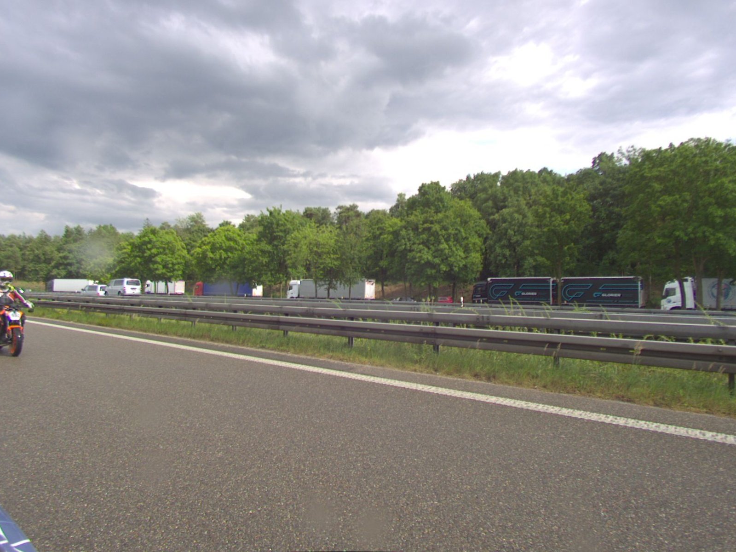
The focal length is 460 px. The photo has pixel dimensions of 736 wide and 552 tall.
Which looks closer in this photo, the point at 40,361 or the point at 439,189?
the point at 40,361

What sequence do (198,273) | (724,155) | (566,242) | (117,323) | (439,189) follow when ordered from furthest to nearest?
(198,273), (439,189), (566,242), (724,155), (117,323)

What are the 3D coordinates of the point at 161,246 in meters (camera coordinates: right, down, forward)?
(-32.15, -4.49, 69.91)

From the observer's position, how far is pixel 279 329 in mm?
10090

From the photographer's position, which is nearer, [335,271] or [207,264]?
[335,271]

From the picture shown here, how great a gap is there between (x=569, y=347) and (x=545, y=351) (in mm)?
318

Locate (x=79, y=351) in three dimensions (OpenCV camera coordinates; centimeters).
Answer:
(-633, 161, 979)

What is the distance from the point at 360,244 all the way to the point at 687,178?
89.9 feet

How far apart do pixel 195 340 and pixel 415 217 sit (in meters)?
33.2

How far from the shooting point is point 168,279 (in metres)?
76.7

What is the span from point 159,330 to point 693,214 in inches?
1374

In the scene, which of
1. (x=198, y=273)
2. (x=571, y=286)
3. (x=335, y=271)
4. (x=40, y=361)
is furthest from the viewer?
(x=198, y=273)

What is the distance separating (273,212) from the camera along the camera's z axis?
185 feet

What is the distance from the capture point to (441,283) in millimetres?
40222

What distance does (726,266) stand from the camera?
3144 cm

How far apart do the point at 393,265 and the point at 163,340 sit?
33044 mm

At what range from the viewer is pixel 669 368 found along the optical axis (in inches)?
249

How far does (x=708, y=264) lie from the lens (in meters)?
32.8

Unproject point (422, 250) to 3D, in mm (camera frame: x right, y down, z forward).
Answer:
(4698, -2166, 39776)

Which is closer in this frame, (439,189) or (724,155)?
(724,155)

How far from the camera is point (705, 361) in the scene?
5490mm

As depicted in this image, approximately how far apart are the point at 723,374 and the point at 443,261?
1332 inches

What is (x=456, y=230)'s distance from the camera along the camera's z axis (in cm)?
4108
